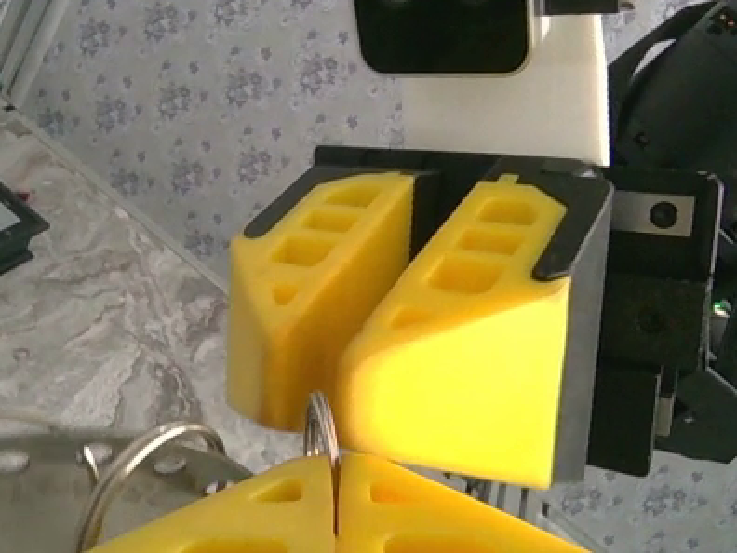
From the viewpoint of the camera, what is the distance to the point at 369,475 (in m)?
0.09

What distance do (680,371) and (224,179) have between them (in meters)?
0.70

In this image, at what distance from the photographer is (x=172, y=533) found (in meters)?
0.07

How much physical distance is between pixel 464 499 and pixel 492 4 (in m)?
0.11

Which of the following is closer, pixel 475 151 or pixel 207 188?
pixel 475 151

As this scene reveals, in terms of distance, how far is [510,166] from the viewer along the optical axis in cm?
15.7

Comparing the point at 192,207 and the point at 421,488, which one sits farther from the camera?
the point at 192,207

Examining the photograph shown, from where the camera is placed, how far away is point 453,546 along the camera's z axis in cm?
7.3

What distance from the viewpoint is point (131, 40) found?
0.78 metres

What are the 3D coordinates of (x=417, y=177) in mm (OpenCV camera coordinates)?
(10, -21, 158)

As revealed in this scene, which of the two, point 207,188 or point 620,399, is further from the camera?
point 207,188

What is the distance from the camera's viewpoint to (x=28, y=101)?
84.1 centimetres

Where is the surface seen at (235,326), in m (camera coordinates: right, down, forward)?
(-0.023, 0.009, 0.126)

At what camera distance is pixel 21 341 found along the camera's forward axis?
1.887 ft

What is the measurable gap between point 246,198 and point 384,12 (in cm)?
67.1

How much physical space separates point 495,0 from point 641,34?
562mm

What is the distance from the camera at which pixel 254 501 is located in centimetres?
7.9

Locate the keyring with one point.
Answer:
[319, 425]
